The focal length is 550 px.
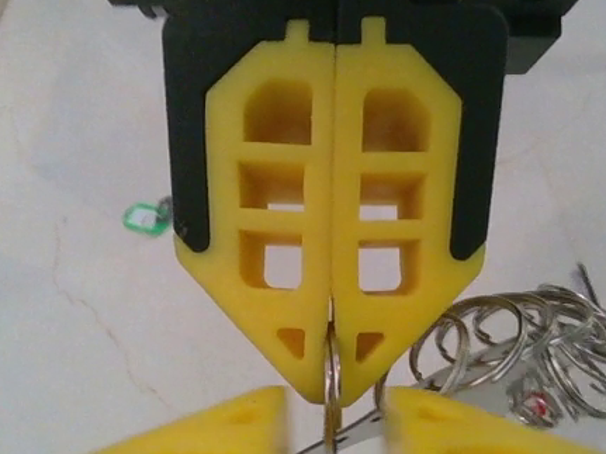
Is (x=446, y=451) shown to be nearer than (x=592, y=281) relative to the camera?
Yes

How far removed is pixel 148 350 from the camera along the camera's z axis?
38.1cm

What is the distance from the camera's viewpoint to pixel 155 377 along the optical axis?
0.368 metres

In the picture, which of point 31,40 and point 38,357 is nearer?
point 38,357

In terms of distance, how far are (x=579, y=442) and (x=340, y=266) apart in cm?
21.9

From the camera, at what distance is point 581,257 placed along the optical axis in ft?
0.916

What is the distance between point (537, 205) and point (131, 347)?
279 mm

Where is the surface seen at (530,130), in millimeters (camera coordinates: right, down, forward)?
(136, -58, 322)

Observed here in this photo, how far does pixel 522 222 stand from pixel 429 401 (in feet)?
0.796

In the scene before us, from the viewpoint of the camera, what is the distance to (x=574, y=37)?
13.17 inches

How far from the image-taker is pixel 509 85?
13.41 inches

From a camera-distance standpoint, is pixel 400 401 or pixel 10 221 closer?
pixel 400 401

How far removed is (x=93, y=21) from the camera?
608 millimetres

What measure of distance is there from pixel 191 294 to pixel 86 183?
17.5 centimetres

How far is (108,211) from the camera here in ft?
1.509

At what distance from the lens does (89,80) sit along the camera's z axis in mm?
559

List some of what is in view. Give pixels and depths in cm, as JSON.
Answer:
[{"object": "table", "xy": [21, 338], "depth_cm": 44.1}, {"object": "green key", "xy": [142, 217], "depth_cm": 43.7}]

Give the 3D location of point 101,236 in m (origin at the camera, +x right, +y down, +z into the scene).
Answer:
(-0.160, 0.008, 0.450)
